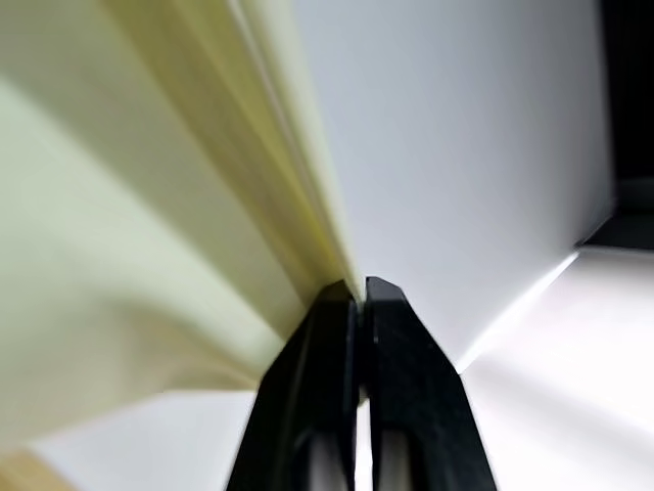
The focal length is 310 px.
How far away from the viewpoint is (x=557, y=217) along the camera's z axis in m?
0.842

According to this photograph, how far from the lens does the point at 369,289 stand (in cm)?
8.0

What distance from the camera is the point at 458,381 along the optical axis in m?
0.062

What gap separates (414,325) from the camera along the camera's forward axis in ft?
0.229
